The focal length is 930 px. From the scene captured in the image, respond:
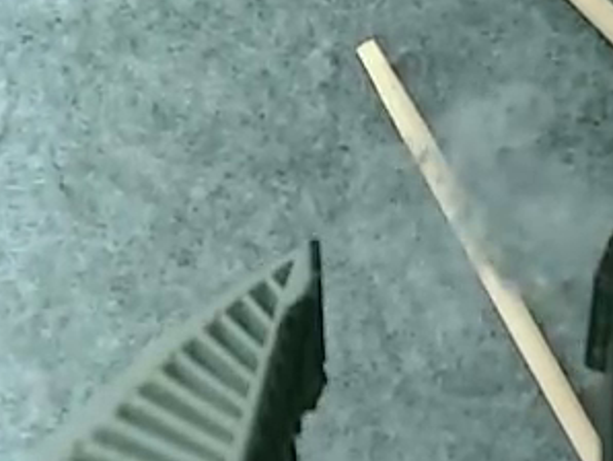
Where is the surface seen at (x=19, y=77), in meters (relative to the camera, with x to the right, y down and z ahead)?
(-0.054, -0.030, 0.185)

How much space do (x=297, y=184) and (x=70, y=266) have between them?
4.8cm

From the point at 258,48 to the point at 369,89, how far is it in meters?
0.023

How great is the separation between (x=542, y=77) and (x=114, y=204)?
8.8cm

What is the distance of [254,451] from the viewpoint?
0.095 m

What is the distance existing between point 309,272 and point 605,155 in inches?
3.20

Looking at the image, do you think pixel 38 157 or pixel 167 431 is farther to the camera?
pixel 38 157

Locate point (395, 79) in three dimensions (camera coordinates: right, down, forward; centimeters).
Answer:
(1.7, -2.9, 17.6)

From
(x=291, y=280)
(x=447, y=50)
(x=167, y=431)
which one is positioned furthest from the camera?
(x=447, y=50)

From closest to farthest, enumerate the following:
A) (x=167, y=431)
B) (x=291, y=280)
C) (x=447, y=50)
1. (x=167, y=431)
2. (x=291, y=280)
3. (x=447, y=50)

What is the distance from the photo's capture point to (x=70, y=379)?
0.648 ft

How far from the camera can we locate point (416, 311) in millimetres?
189

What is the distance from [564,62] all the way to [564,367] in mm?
63

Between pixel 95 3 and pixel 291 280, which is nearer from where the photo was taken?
pixel 291 280

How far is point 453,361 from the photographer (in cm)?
19.0

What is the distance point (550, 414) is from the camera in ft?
0.627

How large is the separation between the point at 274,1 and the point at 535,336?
0.084 metres

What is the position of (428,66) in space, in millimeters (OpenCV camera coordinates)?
(24, -32, 178)

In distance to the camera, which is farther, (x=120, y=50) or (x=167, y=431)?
(x=120, y=50)

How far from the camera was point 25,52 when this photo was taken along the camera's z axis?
0.184 meters

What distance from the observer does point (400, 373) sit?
7.55 inches

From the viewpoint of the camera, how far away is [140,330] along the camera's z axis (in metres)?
0.194

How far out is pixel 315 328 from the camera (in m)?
0.125
